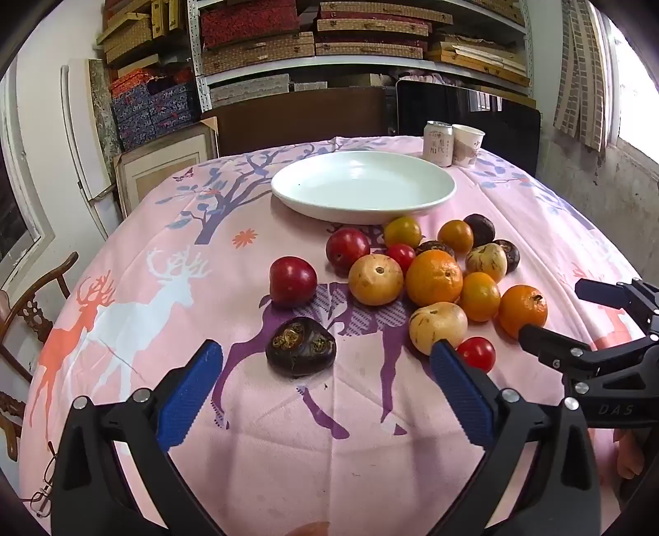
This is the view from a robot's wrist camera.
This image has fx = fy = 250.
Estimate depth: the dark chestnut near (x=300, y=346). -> 15.7 cm.
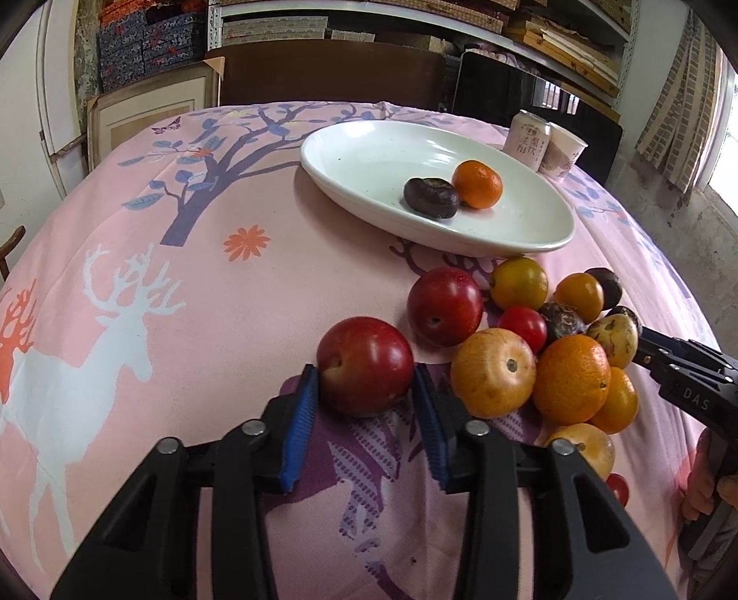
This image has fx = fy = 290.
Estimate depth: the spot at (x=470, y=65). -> 199.1 cm.
